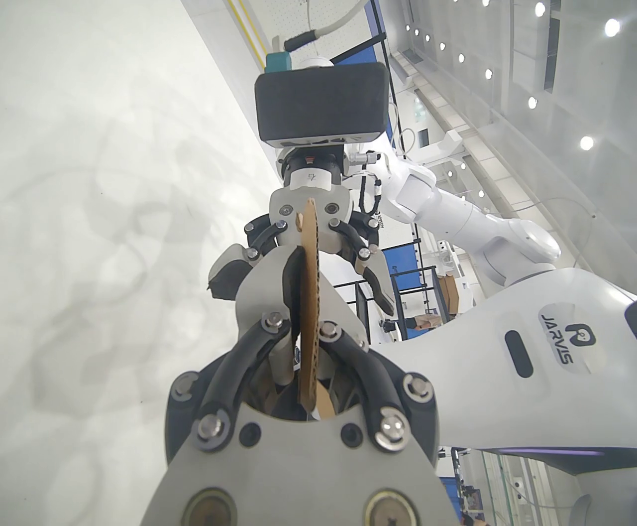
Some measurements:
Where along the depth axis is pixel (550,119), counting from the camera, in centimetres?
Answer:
339.0 cm.
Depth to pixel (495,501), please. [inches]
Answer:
144.6 in.
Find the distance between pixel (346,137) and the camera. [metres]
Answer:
0.123 m.
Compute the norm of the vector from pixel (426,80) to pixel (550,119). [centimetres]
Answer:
333.4 cm.
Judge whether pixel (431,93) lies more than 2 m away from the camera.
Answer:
Yes.
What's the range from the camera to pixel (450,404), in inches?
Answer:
15.1 in.
